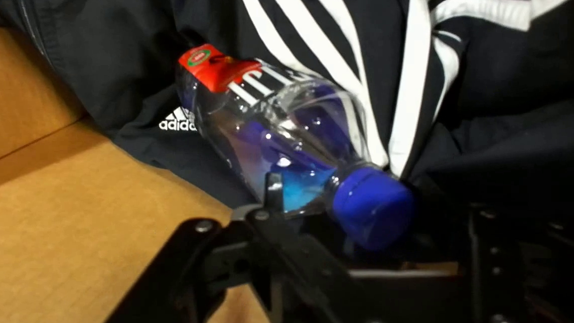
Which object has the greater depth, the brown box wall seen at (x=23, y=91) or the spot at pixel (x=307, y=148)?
the brown box wall seen at (x=23, y=91)

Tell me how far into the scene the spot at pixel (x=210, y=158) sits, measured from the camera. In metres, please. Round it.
about 0.23 metres

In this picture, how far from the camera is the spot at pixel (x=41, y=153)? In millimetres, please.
about 261 millimetres

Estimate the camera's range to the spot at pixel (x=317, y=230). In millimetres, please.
about 185 millimetres

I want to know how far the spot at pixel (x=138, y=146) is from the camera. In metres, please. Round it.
about 0.26 metres

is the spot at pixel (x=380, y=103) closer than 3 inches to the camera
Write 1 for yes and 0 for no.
0

